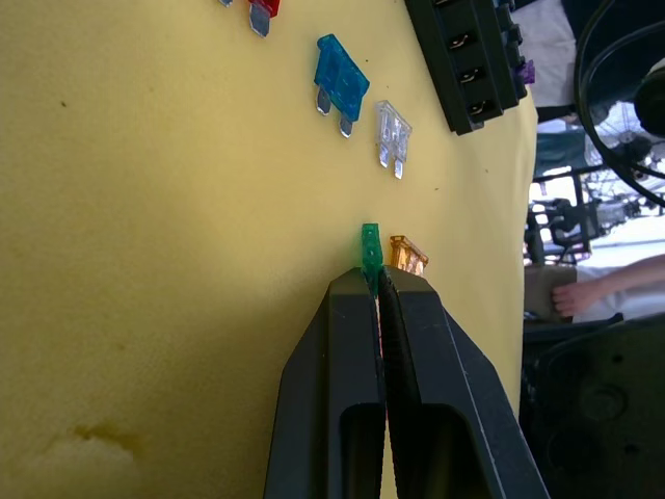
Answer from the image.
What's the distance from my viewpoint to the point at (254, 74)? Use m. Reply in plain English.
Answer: Along the camera's viewing axis, the point at (254, 74) is 0.084 meters out.
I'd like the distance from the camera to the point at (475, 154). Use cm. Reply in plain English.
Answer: The camera is separated from the point at (475, 154) by 21.5 centimeters.
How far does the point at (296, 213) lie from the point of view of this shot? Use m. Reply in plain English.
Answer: From the viewpoint of this photo, the point at (296, 213) is 0.087 meters away.
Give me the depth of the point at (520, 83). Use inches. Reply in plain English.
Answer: The camera sees the point at (520, 83) at a depth of 6.8 inches.
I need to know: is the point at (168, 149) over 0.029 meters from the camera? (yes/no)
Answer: yes
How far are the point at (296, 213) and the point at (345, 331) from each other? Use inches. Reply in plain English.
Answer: The vector from the point at (296, 213) to the point at (345, 331) has a length of 1.1 inches.
